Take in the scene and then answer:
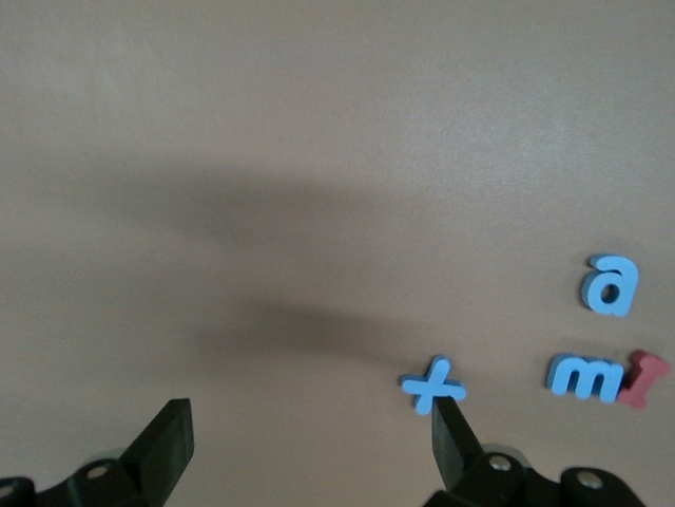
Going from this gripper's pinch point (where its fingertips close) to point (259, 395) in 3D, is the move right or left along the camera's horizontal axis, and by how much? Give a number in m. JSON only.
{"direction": "left", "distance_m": 0.039}

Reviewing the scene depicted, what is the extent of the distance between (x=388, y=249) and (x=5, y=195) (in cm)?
23.0

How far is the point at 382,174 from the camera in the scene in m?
0.222

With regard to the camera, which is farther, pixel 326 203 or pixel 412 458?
pixel 412 458

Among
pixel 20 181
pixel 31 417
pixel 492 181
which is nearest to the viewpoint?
pixel 492 181

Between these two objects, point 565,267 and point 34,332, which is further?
point 34,332

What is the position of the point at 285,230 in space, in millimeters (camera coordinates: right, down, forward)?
(-31, -14, 232)

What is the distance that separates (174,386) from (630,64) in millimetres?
312

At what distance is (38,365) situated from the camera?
0.865 feet

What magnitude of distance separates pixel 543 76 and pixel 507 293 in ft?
0.377

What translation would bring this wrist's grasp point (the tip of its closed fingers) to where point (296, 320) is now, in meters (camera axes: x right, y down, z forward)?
(-0.015, -0.021, 0.079)

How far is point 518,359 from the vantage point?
236 mm

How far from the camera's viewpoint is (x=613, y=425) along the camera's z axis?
23.9cm

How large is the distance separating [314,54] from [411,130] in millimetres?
64

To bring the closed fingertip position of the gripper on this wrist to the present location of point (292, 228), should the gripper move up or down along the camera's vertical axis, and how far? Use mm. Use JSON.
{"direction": "up", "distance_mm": 75}

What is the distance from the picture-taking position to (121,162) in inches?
9.15

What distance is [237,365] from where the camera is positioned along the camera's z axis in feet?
0.825

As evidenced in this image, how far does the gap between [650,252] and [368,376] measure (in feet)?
0.558

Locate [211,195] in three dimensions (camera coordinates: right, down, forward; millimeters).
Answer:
(-73, -34, 232)

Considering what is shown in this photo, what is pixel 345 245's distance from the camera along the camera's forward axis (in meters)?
0.231

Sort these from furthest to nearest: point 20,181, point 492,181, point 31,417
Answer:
point 31,417
point 20,181
point 492,181

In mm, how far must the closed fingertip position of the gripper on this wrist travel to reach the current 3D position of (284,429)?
109

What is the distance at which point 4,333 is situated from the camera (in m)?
0.261

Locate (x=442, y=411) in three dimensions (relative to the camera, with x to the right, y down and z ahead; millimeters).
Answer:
(34, 52, 134)

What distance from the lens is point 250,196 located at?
23.0cm

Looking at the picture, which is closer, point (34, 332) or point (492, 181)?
point (492, 181)
